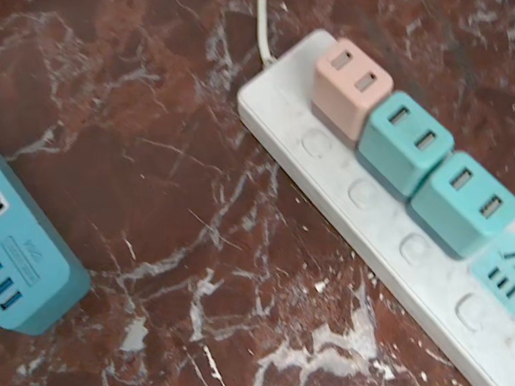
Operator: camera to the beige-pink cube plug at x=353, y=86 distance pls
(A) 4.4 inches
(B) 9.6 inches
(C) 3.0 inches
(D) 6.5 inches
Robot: (B) 9.6 inches
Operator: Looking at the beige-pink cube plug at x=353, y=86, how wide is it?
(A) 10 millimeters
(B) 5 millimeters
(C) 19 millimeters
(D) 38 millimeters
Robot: (D) 38 millimeters
